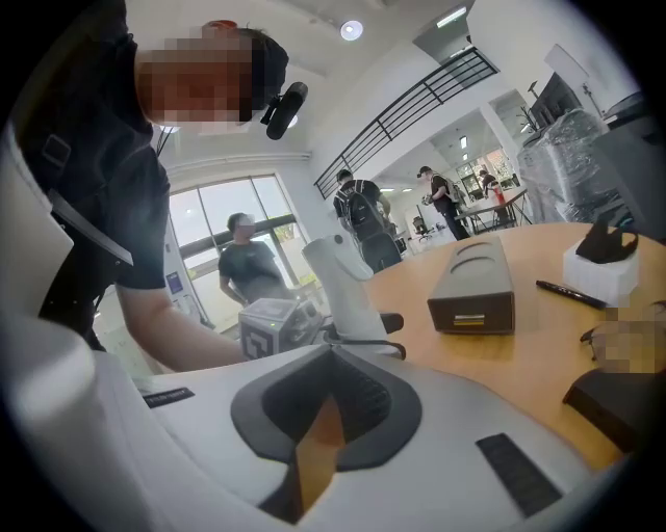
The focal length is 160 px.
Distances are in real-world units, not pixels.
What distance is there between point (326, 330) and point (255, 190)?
7.09m

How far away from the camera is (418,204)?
26.844 feet

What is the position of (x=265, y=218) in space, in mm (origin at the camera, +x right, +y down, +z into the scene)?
(-2665, -1825, 5827)

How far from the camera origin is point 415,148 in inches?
150.08

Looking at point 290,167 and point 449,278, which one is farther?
point 290,167

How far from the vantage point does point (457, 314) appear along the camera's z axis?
0.773 feet

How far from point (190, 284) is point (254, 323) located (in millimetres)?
5441

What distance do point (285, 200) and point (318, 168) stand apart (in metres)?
2.19

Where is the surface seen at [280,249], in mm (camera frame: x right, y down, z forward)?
(-2068, -579, 5982)

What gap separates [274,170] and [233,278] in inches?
253.01

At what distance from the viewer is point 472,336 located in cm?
22.6

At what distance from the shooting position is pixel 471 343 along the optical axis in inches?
8.42

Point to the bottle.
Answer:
(342, 287)

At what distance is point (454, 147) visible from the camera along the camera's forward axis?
4.32 metres

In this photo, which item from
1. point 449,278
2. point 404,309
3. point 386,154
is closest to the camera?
point 449,278

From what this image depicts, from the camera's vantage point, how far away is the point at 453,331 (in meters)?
0.25

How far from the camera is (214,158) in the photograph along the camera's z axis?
4061 mm

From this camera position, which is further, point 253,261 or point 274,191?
point 274,191
